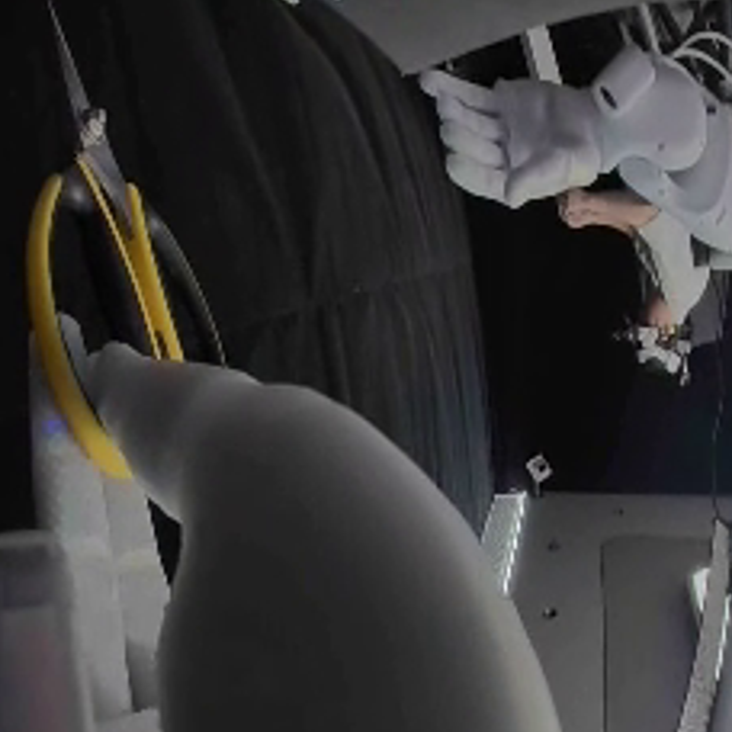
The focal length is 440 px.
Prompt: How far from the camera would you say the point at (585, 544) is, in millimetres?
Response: approx. 2345 millimetres

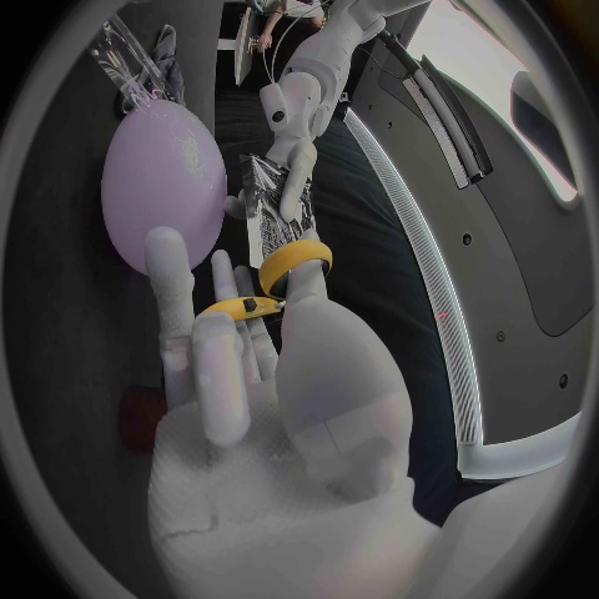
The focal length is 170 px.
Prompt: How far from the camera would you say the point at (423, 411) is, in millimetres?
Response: approx. 808 millimetres

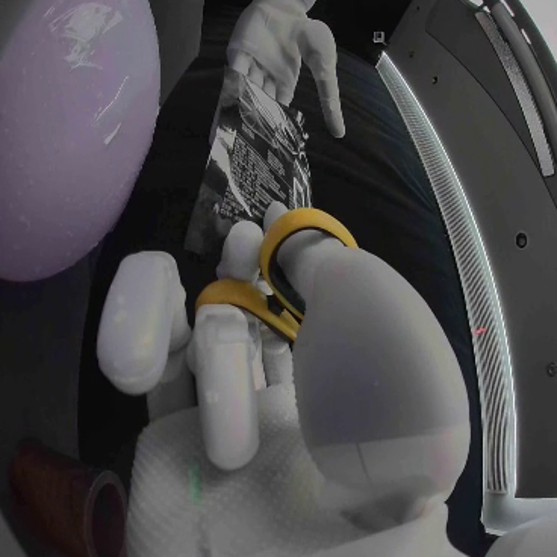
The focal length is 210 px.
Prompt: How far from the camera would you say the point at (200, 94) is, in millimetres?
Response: approx. 830 millimetres

